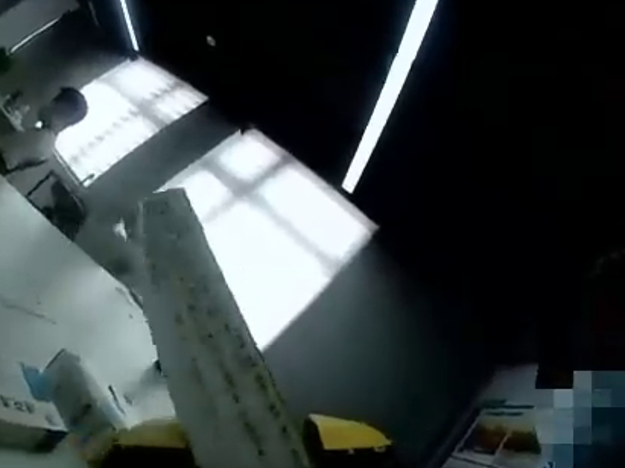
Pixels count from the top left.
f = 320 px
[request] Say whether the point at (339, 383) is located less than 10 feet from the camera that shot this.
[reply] Yep.
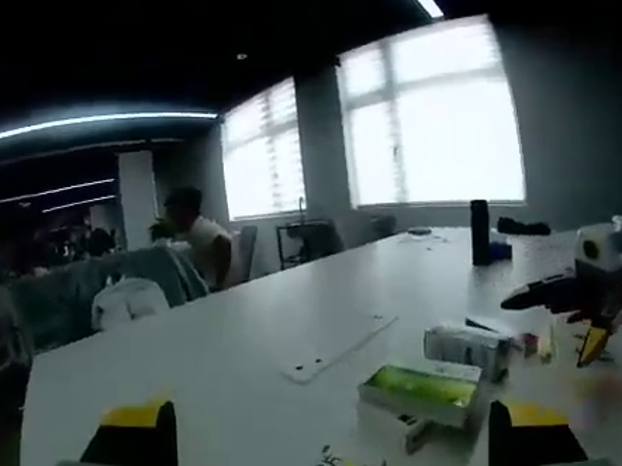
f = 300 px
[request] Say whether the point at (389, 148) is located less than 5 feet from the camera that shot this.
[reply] Nope.
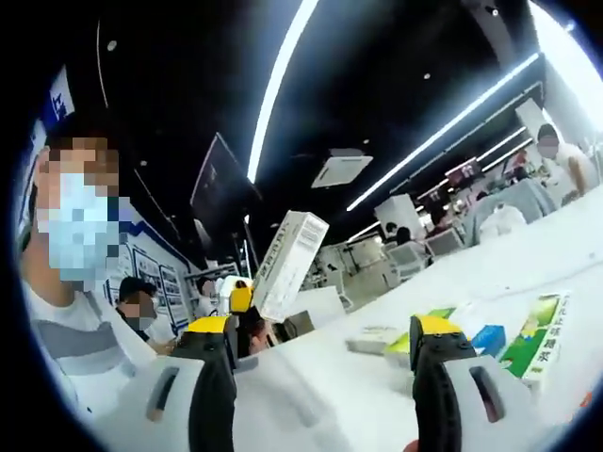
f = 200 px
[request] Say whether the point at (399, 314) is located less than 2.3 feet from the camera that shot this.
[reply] Yep.
